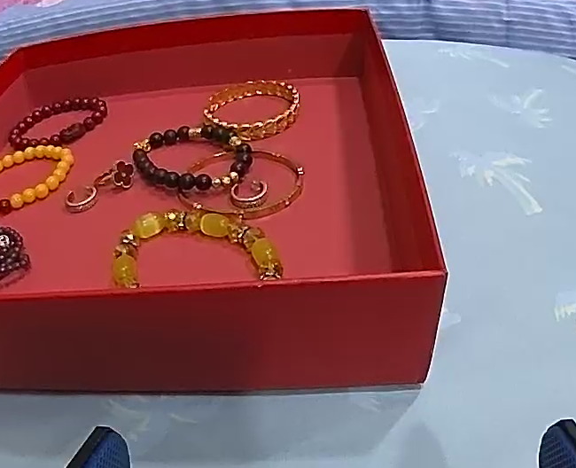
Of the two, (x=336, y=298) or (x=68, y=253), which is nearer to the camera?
(x=336, y=298)

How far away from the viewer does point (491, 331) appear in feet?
0.60

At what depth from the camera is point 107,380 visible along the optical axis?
16.9 cm

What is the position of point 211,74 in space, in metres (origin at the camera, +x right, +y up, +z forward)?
(-0.051, 0.104, 0.346)

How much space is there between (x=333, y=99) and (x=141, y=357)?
212 millimetres

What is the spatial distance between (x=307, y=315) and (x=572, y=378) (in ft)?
0.32

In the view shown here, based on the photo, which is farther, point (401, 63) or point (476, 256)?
point (401, 63)

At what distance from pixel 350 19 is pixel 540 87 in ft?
0.44

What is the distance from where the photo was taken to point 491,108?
0.31 metres

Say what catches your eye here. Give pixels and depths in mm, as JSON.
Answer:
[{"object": "shallow red box", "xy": [155, 335], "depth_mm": 152}]

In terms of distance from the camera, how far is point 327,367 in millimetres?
161

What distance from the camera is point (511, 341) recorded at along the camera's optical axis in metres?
0.18

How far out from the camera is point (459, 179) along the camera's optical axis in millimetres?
253

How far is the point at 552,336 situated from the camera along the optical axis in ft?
0.59

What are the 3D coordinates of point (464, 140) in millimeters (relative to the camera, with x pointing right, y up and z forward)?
(93, 51, 279)

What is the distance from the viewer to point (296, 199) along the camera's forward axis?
0.817 feet

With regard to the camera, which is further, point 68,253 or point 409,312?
point 68,253

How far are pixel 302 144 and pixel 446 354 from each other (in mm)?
146
